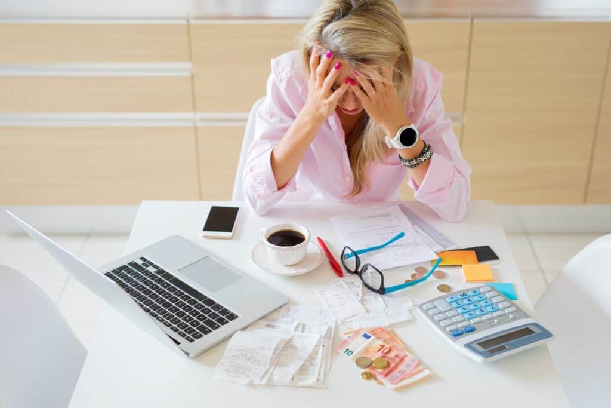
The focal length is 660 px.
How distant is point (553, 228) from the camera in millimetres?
3016

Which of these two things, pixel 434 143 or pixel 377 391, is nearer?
pixel 377 391

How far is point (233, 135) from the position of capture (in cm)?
278

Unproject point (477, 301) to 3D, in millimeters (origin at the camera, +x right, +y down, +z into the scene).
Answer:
(322, 183, 1236)

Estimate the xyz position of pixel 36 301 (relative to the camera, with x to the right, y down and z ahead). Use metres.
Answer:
(-0.55, 0.20, 1.35)

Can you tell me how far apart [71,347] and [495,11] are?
6.68 feet

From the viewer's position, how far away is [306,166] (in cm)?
179

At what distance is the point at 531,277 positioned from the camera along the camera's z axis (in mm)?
2682

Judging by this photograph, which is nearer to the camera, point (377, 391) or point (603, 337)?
point (377, 391)

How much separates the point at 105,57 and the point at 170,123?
368mm

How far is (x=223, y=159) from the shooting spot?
9.29 feet

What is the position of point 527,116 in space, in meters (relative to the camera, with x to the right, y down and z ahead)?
(0.93, -0.36, 2.75)

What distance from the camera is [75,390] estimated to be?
3.53 feet

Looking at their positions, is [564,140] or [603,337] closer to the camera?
[603,337]

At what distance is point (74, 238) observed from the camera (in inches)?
117

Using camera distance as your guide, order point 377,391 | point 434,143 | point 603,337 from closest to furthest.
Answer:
point 377,391 → point 603,337 → point 434,143

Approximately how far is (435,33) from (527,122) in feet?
1.82

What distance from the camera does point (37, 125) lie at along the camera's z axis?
2.77m

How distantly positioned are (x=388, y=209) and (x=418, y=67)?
0.38 meters

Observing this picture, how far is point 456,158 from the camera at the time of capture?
1.66 metres

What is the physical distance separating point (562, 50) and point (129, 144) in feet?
5.98

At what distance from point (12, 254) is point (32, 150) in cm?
46

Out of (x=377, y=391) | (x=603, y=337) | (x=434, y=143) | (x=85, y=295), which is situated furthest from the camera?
(x=85, y=295)
